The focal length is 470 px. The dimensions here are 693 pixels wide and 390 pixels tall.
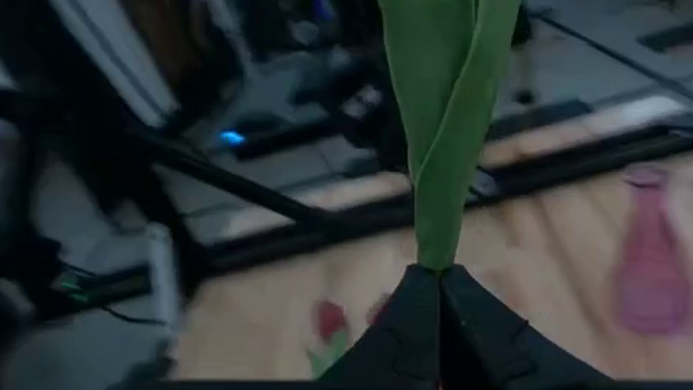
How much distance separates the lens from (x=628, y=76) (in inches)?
104.74

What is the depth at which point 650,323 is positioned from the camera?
377 mm

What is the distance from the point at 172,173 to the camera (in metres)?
0.66

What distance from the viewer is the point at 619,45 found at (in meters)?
3.06

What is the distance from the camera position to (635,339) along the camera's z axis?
1.249 ft

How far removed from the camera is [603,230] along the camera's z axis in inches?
19.87

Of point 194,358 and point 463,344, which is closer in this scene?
point 463,344

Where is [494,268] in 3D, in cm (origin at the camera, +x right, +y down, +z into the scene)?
(16.7, 8.3, 51.7)

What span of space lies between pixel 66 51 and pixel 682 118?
30.39 inches

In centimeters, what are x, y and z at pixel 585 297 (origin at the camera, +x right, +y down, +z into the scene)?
(23.3, 10.0, 43.6)

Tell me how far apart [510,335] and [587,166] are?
1.990 ft

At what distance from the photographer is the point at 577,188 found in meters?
0.59

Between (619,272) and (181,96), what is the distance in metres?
3.94

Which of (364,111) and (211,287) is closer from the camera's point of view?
(364,111)

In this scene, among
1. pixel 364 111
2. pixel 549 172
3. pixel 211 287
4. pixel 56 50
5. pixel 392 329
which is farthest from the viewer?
pixel 211 287

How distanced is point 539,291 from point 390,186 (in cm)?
30.6

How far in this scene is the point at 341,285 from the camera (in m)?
0.58

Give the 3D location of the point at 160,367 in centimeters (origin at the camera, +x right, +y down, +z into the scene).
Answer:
(-21.1, 19.8, 55.9)

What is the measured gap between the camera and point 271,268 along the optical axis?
0.67m

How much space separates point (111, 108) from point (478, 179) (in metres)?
0.47

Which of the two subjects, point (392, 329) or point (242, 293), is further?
point (242, 293)

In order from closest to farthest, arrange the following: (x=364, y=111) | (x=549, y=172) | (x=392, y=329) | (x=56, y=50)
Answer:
1. (x=392, y=329)
2. (x=364, y=111)
3. (x=56, y=50)
4. (x=549, y=172)

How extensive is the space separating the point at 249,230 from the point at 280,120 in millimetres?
346
